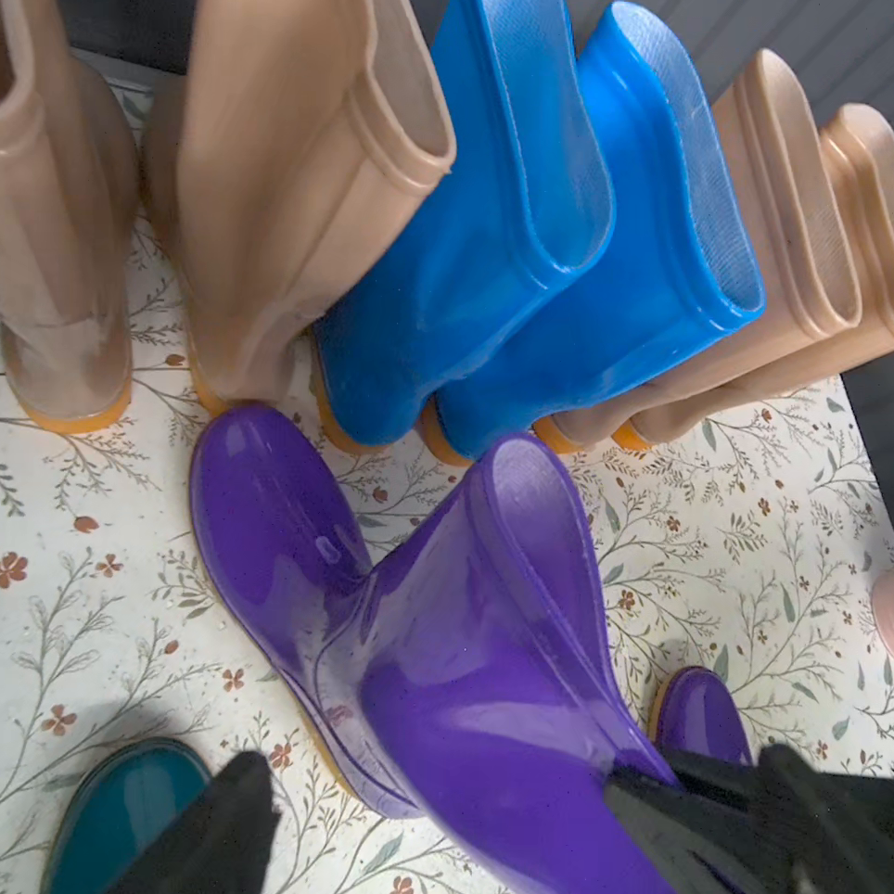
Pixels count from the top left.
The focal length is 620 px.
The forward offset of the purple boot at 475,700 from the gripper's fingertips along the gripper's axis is 6.6 centimetres.
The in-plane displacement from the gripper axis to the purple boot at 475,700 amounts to 1.0 centimetres to the left and 6.2 centimetres down.
